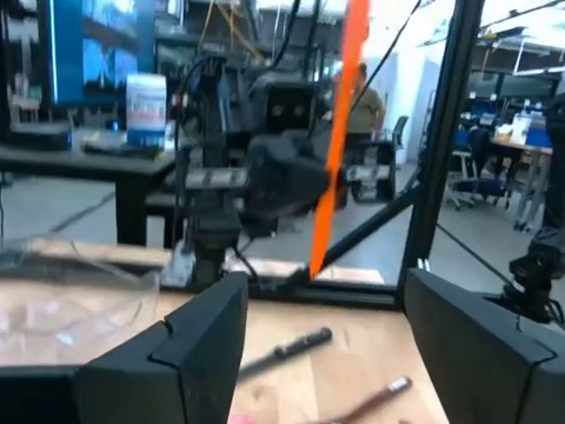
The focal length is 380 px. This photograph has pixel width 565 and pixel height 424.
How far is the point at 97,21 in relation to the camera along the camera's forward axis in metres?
1.00

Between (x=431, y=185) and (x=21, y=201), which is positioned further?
(x=21, y=201)

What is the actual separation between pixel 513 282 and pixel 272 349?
49.1 centimetres

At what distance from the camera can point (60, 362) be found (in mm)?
467

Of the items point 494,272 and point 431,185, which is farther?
point 494,272

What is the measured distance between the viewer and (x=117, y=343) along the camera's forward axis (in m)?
0.51

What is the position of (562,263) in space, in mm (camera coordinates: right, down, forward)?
(464, 85, 619)

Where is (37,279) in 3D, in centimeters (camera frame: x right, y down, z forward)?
(-41.8, 11.5, 65.0)

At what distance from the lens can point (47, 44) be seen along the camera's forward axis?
2.693 ft

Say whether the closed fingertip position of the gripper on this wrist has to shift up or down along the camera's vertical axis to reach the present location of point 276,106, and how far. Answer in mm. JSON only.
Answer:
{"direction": "up", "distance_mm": 107}

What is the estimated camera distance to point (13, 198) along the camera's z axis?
3572mm

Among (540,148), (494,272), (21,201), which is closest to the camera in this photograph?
(494,272)

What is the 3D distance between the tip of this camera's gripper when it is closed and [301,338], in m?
0.48

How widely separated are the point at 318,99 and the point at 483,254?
3576mm

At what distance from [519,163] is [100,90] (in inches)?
205.33

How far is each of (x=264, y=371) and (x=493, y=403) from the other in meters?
0.46

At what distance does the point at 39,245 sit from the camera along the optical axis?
74.1cm

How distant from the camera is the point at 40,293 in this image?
0.61m

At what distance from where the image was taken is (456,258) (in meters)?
3.29

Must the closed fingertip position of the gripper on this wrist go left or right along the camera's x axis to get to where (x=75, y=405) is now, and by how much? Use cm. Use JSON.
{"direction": "left", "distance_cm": 3.2}

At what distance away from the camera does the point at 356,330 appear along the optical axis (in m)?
0.61

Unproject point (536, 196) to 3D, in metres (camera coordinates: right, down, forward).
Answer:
(2.854, -0.179, 4.214)

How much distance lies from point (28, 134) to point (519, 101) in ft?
18.56

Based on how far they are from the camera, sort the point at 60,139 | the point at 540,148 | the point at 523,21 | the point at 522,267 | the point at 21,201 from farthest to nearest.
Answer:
the point at 523,21, the point at 540,148, the point at 21,201, the point at 60,139, the point at 522,267

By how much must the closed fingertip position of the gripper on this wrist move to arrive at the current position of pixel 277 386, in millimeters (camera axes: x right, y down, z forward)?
(-18, 196, 358)

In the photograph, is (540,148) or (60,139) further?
(540,148)

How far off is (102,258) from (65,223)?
281.5cm
